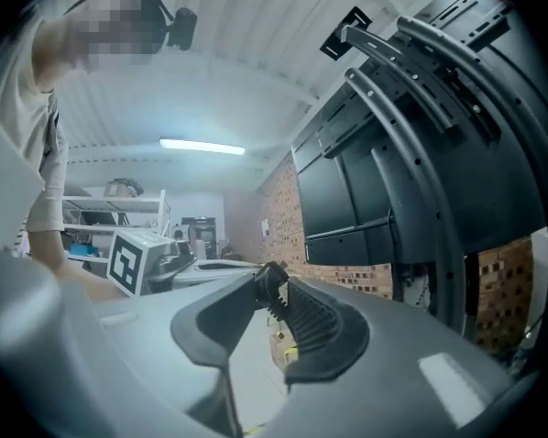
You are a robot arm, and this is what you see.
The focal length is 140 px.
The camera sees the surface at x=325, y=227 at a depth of 479 millimetres.
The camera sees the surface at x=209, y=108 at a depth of 1359 millimetres.
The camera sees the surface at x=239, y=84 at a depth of 1130 millimetres.
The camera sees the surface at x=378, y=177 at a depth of 303 millimetres.
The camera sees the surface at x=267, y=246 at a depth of 2536 millimetres.
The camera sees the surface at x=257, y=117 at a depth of 1630 millimetres.
